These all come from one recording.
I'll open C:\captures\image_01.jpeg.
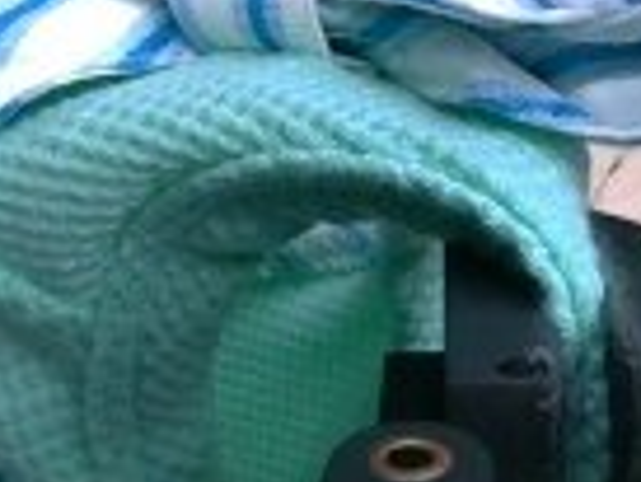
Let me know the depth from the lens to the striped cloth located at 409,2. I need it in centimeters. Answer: 10.0 cm
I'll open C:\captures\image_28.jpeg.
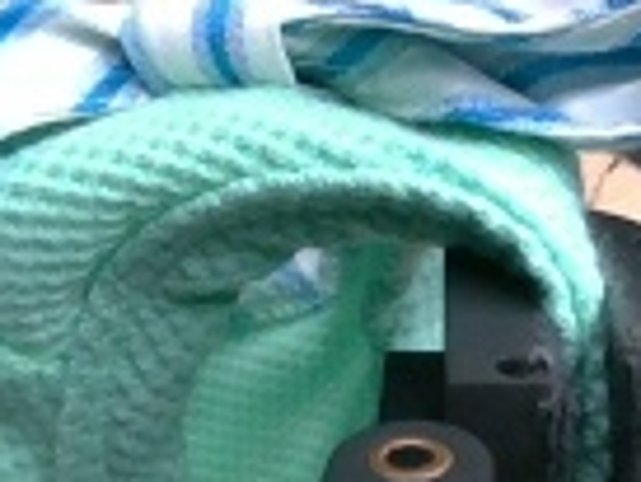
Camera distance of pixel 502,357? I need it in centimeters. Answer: 8.0 cm
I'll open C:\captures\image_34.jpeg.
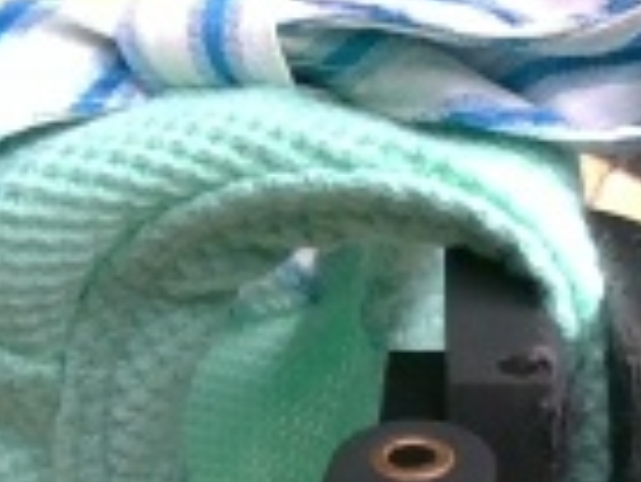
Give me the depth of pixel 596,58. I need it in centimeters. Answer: 10.0 cm
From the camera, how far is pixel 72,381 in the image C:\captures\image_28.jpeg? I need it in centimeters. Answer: 10.3 cm
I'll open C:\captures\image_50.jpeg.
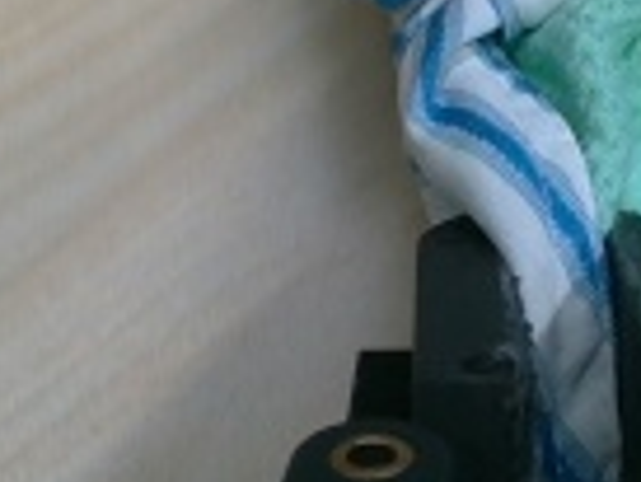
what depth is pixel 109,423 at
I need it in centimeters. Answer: 12.8 cm
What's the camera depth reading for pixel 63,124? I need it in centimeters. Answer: 14.4 cm
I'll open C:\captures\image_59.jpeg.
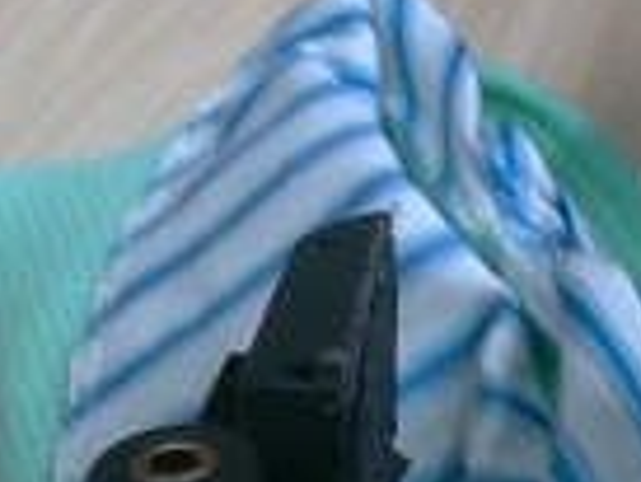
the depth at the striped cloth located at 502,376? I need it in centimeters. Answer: 10.5 cm
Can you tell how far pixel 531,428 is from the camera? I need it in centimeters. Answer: 10.4 cm
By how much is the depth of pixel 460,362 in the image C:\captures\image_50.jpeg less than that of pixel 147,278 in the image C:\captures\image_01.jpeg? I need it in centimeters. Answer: 2.7 cm
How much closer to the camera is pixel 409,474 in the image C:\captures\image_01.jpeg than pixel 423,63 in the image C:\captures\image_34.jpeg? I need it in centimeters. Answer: 2.9 cm
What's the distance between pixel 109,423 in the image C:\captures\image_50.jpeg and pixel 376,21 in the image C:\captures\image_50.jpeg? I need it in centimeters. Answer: 6.8 cm
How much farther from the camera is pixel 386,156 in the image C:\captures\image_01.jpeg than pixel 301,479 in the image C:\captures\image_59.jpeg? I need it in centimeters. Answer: 2.0 cm
